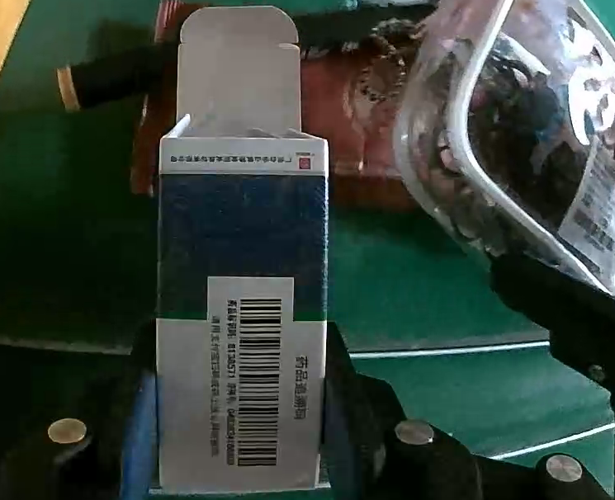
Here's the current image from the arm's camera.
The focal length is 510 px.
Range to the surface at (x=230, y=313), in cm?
around 9.9 cm
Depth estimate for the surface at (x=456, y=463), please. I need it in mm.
around 75 mm
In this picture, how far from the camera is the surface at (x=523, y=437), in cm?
around 19.3 cm
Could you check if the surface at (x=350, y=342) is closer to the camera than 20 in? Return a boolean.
true
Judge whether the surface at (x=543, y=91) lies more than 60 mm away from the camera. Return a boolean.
true
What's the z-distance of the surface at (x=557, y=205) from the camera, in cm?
around 11.9 cm
